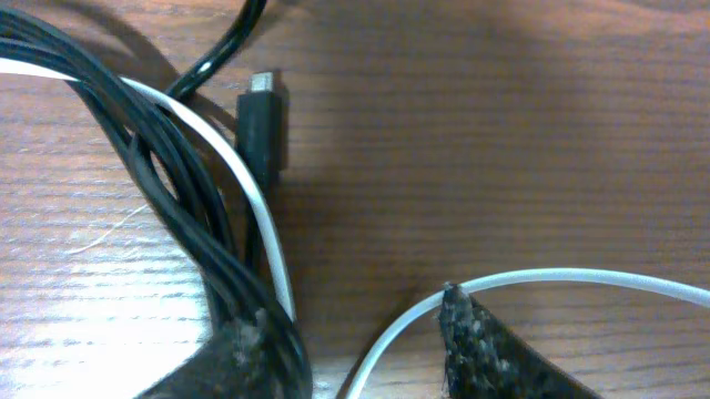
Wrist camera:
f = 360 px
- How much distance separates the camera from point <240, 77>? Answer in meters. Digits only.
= 0.098
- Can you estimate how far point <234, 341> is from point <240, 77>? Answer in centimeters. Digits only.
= 6.8
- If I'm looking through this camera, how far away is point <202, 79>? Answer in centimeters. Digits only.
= 9.5
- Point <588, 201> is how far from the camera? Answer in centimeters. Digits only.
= 11.4
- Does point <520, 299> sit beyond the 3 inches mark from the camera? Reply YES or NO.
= YES
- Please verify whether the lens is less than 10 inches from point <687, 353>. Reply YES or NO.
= YES
